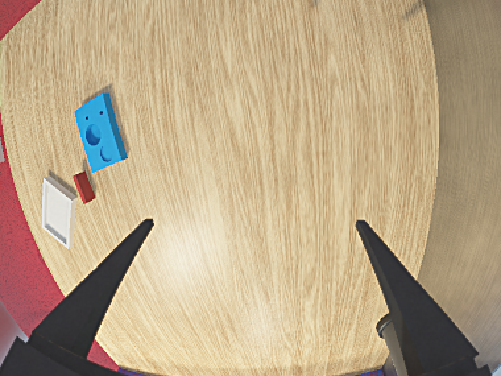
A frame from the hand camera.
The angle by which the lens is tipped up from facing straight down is 19 deg.
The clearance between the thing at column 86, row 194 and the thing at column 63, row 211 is 3.9 cm.
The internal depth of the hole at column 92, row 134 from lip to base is 1.2 cm.
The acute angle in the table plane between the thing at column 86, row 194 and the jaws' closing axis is 75 deg.
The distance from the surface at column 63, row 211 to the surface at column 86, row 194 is 10.2 cm.
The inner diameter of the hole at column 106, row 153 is 2.6 cm.
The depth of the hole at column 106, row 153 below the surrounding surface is 0.4 cm.
